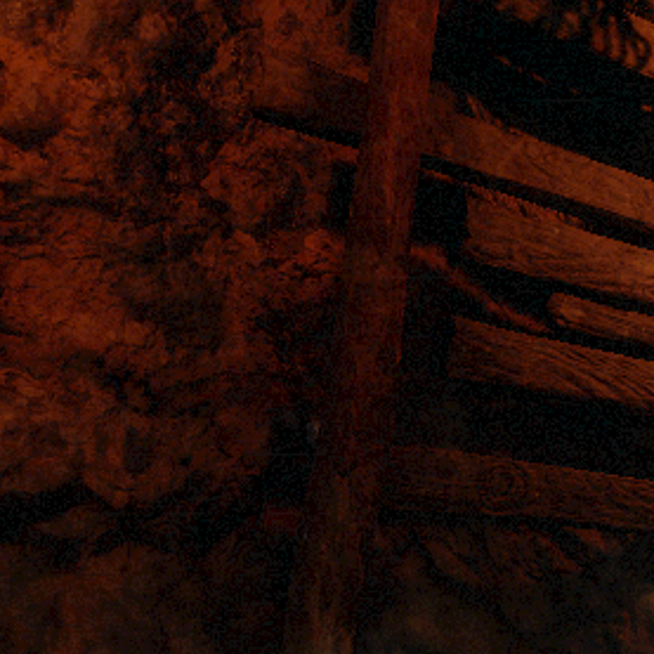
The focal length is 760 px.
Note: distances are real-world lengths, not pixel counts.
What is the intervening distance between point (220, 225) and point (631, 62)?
76.1 inches

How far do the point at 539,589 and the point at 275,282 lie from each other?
1901 millimetres

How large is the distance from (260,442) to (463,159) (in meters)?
1.41

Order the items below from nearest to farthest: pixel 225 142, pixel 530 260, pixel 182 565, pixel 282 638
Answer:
pixel 282 638 < pixel 182 565 < pixel 530 260 < pixel 225 142

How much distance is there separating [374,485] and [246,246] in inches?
46.4

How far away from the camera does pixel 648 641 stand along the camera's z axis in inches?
125

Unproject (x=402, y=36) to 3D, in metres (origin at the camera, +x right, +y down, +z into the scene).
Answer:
(0.30, -1.02, 2.90)

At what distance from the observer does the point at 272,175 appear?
3.31m

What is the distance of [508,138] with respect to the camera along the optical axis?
10.4 ft

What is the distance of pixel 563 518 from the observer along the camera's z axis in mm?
2961

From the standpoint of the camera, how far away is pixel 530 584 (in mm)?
3439

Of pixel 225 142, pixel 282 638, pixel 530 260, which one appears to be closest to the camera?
pixel 282 638

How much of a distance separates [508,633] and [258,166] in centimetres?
239

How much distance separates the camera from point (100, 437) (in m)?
2.97

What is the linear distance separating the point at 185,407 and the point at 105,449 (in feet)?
1.08

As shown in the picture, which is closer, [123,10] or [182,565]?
[182,565]

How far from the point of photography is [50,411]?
2.98 m

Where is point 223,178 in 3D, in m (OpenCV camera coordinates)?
(-0.38, -0.57, 3.29)

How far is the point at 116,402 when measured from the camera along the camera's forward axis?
3016 millimetres

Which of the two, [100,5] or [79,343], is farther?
[100,5]

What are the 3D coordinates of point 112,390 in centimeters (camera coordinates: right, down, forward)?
(-78, 27, 303)

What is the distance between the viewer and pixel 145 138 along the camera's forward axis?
3.23 metres
